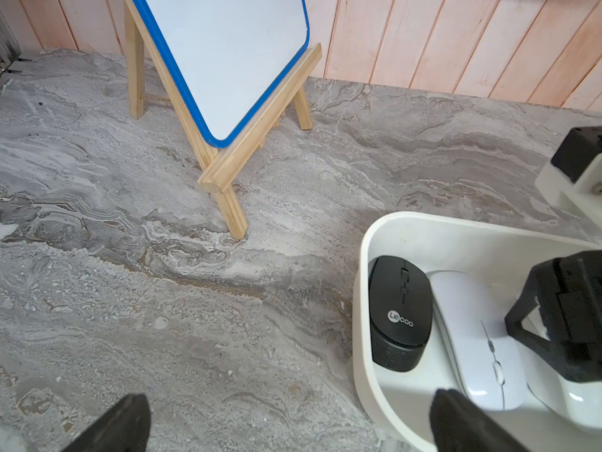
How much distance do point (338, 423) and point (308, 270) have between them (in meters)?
0.118

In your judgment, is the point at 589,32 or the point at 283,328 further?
the point at 589,32

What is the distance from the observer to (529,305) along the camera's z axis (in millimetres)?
211

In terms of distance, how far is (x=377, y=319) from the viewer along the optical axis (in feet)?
0.783

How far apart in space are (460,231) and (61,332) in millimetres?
338

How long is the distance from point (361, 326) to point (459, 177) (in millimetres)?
274

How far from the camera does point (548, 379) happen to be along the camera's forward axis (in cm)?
25.4

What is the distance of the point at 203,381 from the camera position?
8.86 inches

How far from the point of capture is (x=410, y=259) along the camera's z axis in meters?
0.290

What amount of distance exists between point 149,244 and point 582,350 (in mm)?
325

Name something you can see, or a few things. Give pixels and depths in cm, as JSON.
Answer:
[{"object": "black mouse", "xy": [397, 310], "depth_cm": 24.3}]

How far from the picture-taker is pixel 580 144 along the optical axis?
0.186 m

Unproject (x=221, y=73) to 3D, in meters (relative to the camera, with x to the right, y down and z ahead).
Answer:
(-0.063, -0.111, 0.233)

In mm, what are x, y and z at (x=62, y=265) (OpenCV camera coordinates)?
(-213, 33, 259)

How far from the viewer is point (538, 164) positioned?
0.420 m

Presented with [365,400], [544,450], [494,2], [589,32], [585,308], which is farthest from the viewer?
[589,32]

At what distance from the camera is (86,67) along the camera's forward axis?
1.356 feet

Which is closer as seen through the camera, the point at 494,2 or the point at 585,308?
the point at 585,308
